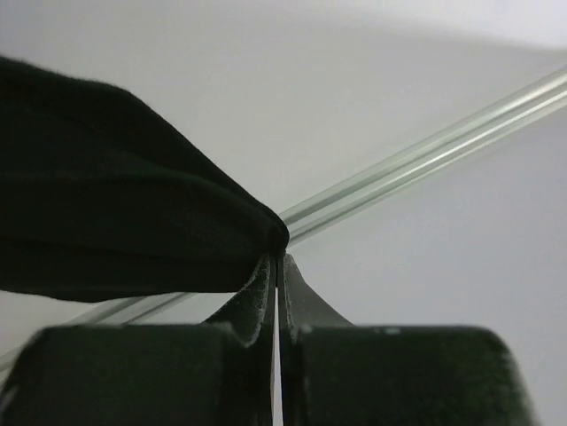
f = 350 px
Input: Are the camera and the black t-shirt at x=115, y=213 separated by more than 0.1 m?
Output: yes
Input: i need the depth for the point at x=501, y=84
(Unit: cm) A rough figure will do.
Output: ~37 cm
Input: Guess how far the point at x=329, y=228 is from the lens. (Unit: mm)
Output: ~402 mm
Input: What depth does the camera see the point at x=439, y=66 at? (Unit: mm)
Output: ~346 mm
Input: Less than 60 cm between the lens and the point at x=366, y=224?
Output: yes
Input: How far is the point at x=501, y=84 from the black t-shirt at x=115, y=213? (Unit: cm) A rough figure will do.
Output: ~40 cm
